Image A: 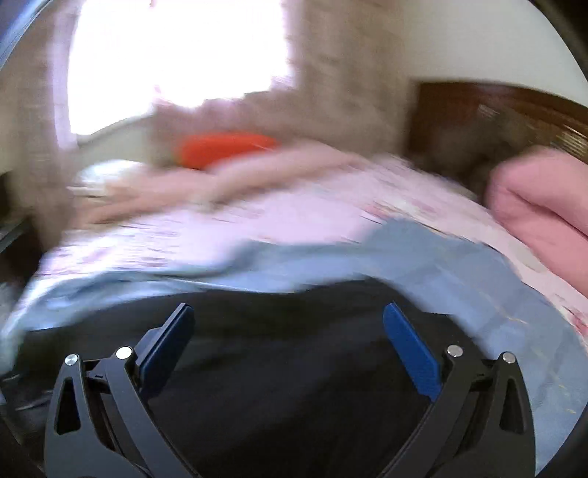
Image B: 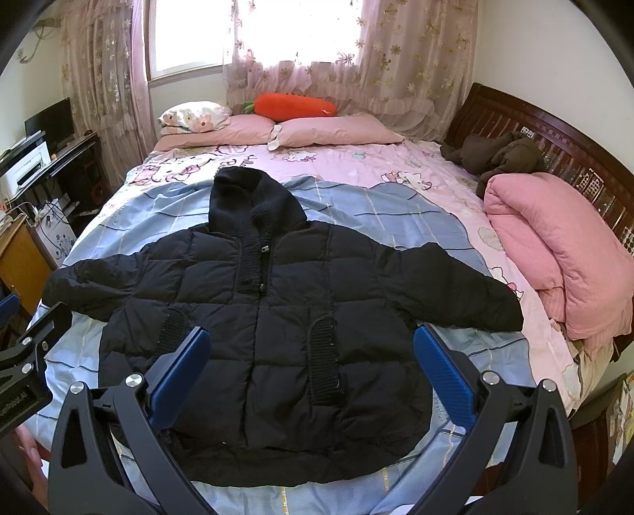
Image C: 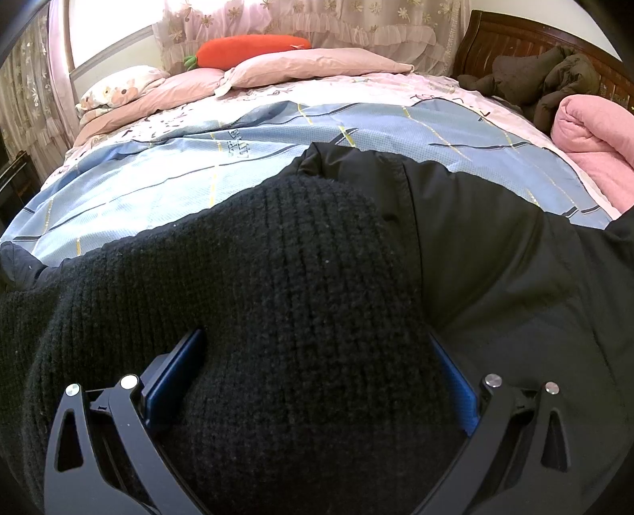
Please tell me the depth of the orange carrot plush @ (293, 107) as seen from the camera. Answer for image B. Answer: Depth: 47.9 inches.
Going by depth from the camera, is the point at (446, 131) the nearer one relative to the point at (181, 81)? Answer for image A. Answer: yes
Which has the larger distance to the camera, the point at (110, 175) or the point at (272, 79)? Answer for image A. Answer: The more distant is the point at (272, 79).
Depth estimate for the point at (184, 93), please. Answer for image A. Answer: That's 34.5 inches.
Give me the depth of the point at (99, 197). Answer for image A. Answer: Maybe 26.6 inches.
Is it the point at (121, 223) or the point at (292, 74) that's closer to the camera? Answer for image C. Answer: I'd say the point at (121, 223).
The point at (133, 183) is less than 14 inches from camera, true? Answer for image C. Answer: yes
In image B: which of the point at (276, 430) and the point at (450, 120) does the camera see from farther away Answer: The point at (450, 120) is farther.
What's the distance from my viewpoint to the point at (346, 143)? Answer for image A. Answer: Somewhere near 47.2 inches.
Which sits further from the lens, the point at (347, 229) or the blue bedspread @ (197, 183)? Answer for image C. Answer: That would be the blue bedspread @ (197, 183).
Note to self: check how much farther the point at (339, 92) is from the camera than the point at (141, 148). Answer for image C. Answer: It's 5.9 inches deeper.
